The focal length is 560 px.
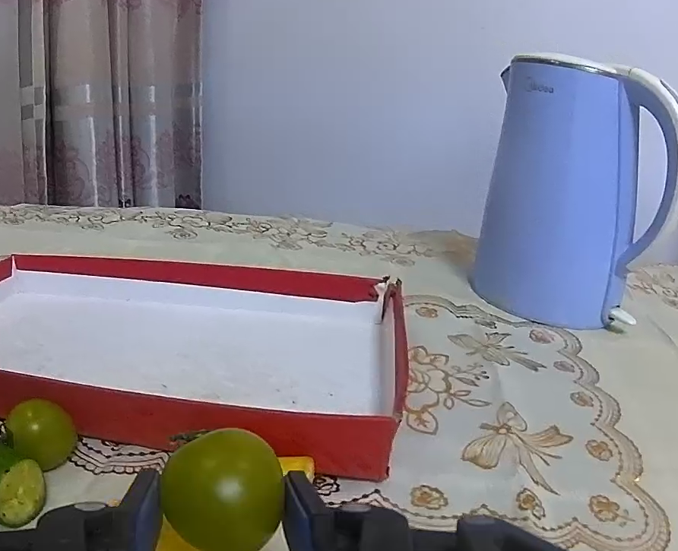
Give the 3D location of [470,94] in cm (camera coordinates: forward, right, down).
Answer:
(119.3, 30.2, -40.0)

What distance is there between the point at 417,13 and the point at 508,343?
0.991 metres

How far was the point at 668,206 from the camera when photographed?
0.414 meters

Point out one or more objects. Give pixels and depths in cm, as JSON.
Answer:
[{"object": "red tray", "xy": [116, 406], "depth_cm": 24.6}, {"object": "blue kettle", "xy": [565, 204], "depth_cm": 45.8}, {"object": "table", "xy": [580, 470], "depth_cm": 28.1}]

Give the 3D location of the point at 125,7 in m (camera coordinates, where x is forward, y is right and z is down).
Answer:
(1.084, -0.434, -0.605)

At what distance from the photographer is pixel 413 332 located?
429 mm

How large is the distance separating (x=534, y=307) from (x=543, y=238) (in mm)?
60

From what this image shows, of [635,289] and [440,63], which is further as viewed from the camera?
[440,63]

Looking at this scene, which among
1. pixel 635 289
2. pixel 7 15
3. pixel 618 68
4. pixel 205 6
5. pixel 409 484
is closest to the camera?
pixel 409 484

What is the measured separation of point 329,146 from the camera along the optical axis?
1338mm

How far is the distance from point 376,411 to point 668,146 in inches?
13.07

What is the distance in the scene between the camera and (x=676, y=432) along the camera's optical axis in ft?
1.059

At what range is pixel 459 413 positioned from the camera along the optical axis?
0.324 meters

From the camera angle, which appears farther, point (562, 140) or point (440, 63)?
point (440, 63)

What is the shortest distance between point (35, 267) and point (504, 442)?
0.384 meters

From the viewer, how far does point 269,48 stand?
1.326 meters

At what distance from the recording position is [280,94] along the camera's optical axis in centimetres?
134.8

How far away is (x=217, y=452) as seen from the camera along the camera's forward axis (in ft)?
0.417
